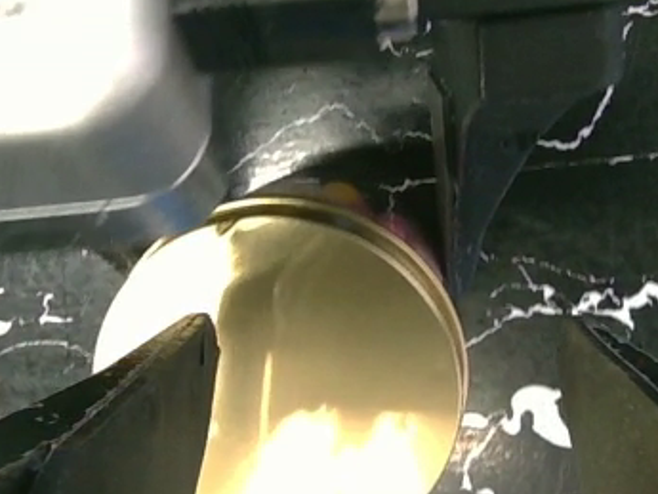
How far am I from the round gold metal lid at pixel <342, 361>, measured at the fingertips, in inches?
It's 0.7 in.
